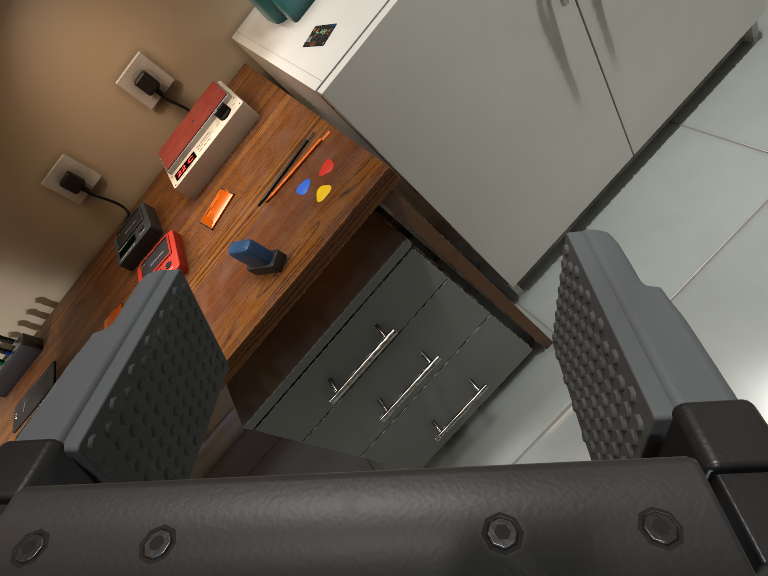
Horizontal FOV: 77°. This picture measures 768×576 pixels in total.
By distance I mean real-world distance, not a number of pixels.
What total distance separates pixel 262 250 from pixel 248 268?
53mm

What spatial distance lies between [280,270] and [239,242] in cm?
6.6

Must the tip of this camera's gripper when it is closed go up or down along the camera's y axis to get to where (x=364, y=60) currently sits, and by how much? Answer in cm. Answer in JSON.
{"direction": "up", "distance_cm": 34.5}

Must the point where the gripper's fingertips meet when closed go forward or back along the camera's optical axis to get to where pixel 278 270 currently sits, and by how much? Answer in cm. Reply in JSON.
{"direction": "forward", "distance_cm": 54.2}

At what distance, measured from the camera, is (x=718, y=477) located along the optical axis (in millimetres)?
66

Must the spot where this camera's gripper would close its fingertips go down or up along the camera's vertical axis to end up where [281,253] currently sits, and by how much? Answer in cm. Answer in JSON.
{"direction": "up", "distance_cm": 5.3}

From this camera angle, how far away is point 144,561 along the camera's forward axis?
0.198 feet

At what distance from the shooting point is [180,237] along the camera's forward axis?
2.982 feet

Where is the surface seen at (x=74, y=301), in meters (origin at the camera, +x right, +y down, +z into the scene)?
(-0.714, 0.031, 1.122)

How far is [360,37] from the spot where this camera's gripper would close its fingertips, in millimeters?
700

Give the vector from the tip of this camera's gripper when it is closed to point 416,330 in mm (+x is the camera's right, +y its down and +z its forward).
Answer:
(63, 75, 782)

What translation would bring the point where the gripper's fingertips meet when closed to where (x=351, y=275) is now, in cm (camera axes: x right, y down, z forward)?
(-5.3, -2.6, 68.8)

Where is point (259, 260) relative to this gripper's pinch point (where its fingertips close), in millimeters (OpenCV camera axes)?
(-167, -42, 530)

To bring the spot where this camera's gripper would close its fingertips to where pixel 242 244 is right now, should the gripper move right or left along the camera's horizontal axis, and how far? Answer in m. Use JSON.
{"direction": "left", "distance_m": 0.187}

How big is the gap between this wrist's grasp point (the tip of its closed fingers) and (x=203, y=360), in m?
0.049

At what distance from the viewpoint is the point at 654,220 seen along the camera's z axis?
3.830 ft

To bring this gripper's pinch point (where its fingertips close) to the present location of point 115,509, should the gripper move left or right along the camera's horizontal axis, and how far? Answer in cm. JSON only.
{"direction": "left", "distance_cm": 3.5}

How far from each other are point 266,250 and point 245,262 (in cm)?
3.8

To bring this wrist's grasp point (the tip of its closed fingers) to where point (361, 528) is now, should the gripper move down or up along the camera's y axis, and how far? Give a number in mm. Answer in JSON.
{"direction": "down", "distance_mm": 25}

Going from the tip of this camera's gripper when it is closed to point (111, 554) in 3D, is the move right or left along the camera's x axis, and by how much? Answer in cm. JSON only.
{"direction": "left", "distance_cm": 3.3}
